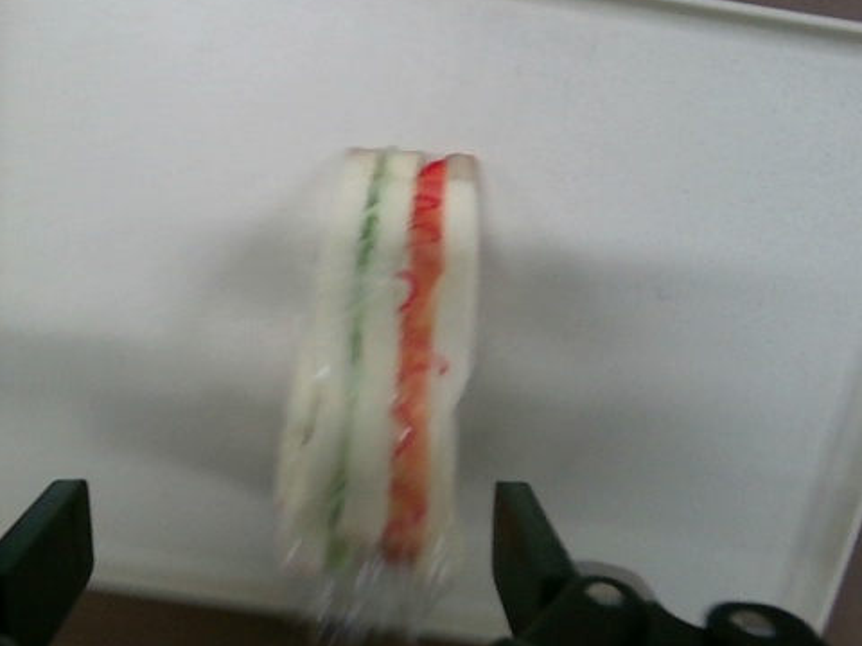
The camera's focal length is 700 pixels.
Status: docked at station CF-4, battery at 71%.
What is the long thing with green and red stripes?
It is a sandwich in clear plastic wrap.
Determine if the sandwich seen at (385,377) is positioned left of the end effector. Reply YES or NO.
NO.
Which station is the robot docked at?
The robot is docked at station CF-4.
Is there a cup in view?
No, there is no cup in view.
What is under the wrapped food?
A white tray is under the wrapped food.
